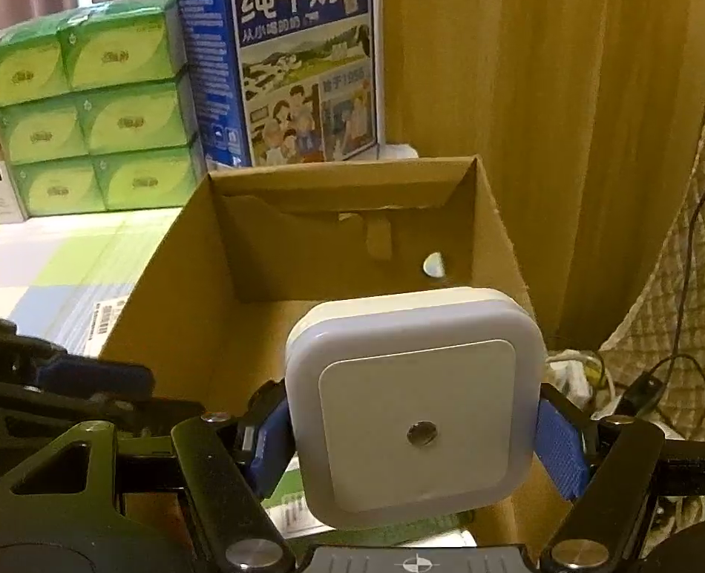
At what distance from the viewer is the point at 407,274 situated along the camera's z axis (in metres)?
0.446

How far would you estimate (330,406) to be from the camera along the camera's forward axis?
111 millimetres

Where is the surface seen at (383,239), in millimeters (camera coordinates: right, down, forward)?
(24, -36, 426)

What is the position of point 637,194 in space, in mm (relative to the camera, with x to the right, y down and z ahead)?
(438, -140, 769)

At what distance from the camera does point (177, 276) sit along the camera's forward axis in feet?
1.141

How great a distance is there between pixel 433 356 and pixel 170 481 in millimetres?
57

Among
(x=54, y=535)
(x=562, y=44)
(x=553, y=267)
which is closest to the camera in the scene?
(x=54, y=535)

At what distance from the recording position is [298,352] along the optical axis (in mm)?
108

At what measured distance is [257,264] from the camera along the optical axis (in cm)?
44.7

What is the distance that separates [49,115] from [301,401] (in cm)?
59.9

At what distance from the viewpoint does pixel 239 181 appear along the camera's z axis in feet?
1.319

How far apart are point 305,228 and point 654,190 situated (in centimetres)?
61.9

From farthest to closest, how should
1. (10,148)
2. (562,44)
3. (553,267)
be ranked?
1. (553,267)
2. (562,44)
3. (10,148)

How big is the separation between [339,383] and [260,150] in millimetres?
503

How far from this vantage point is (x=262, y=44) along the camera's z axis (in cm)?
51.8

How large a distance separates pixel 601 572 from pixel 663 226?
2.959 feet

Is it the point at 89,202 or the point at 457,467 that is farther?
the point at 89,202

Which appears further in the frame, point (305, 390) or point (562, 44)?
point (562, 44)

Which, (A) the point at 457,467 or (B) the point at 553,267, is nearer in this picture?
(A) the point at 457,467

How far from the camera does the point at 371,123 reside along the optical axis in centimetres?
69.7

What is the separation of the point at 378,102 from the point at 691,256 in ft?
1.549

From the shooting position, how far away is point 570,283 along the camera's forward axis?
86.6cm

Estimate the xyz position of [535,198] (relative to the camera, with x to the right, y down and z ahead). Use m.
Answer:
(0.265, -0.128, 0.770)
